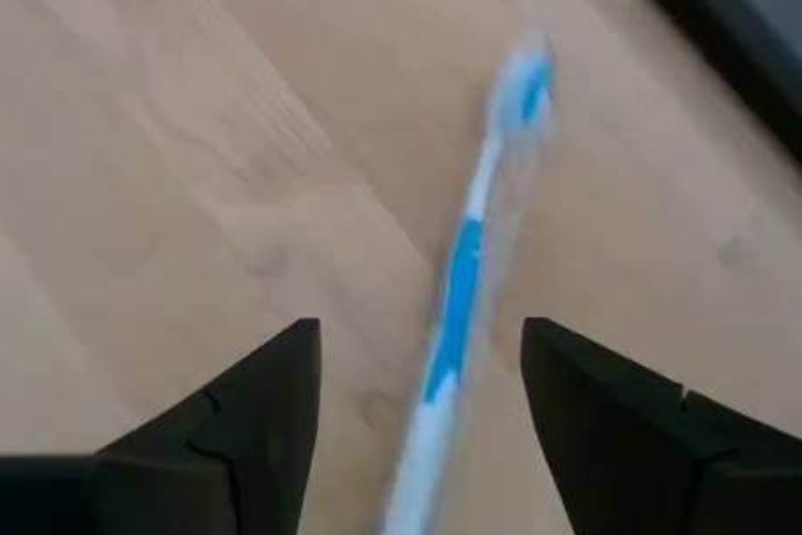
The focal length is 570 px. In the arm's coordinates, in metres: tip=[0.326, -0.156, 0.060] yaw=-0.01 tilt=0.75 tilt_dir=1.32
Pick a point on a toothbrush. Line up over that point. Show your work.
Toothbrush: at (517, 114)
Where the gripper would land: (354, 378)
Offset right in the picture ≈ 0.058 m
Offset up in the picture ≈ 0.096 m
Picture right, in the arm's axes = (cos(yaw), sin(yaw)) = (cos(-0.01), sin(-0.01)) = (1.000, -0.010)
Picture up, in the arm's axes = (-sin(yaw), cos(yaw)) = (0.010, 1.000)
Move = offset right × picture right + offset up × picture up = 0.058 × (1.000, -0.010) + 0.096 × (0.010, 1.000) = (0.059, 0.095) m
New position = tip + move = (0.326, -0.156) + (0.059, 0.095) = (0.385, -0.061) m
Length of the move = √(0.059² + 0.095²) = 0.112 m
Lined up before the move (within 0.02 m)? 0.112 ≥ 0.02, so no
